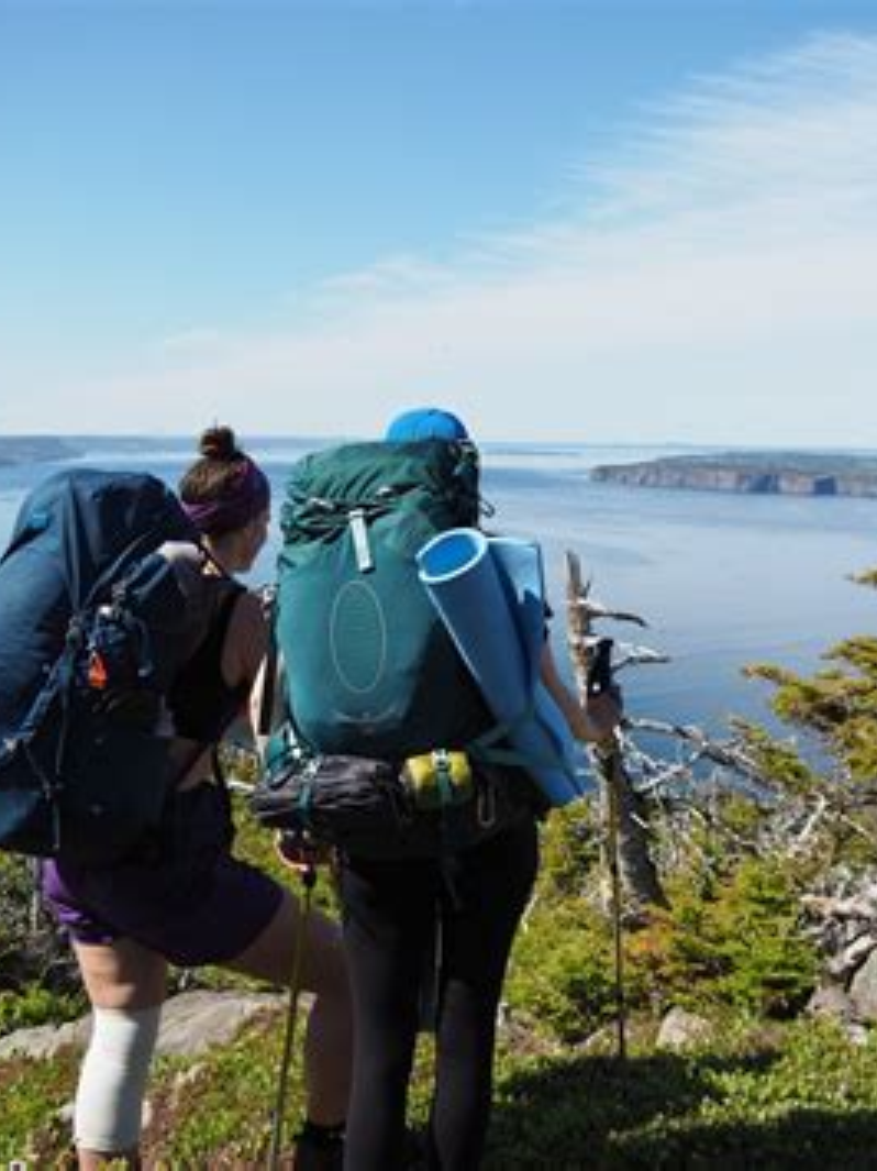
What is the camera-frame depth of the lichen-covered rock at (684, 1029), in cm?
686.3
